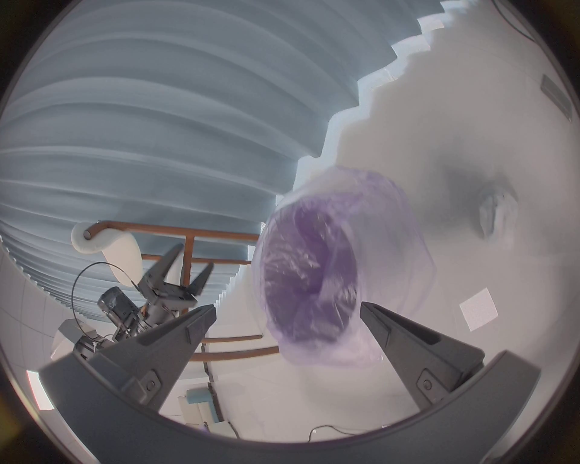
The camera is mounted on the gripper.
Operator: Distance of the point at (x=407, y=188) from the lens, in centimeters? Reply in plain English.
Robot: Looks like 30.2 cm.
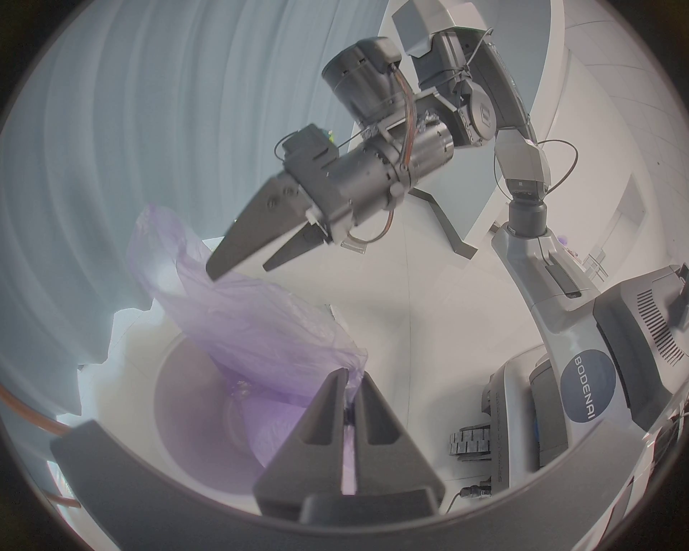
Operator: Distance of the point at (x=259, y=139) from the lens, in centimeters? Reply in plain English.
Robot: Looks like 57.9 cm.
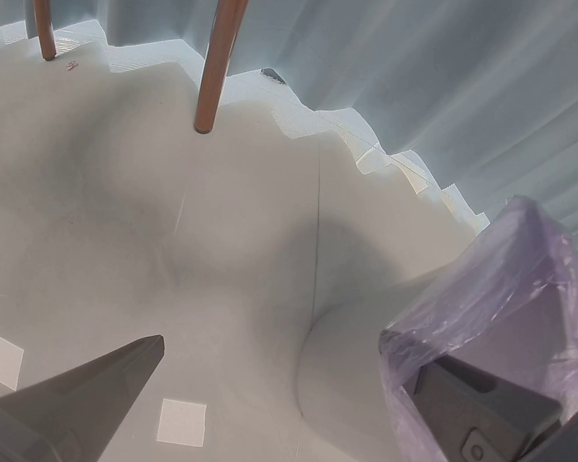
Operator: Distance of the point at (x=182, y=266) from the lens, in centimeters? Reply in plain English.
Robot: Looks like 22.7 cm.
